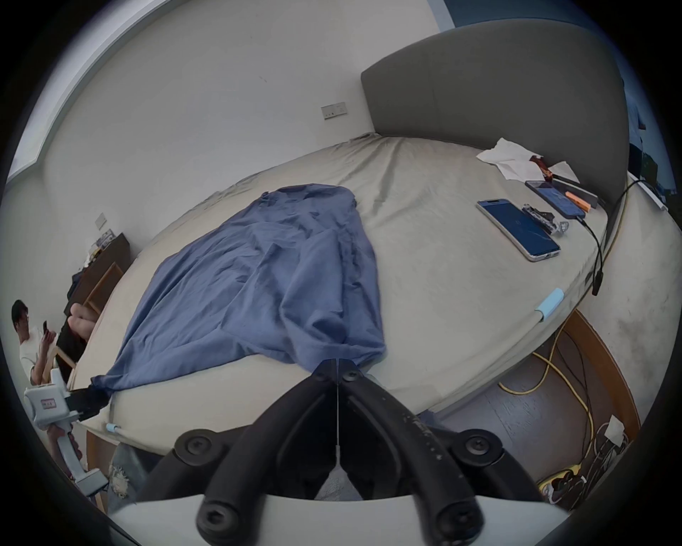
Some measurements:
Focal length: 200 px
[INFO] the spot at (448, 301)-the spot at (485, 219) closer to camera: the spot at (448, 301)
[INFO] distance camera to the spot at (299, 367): 17.5 cm
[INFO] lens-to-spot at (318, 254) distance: 22.8 cm
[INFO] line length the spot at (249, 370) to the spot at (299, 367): 5.9 cm
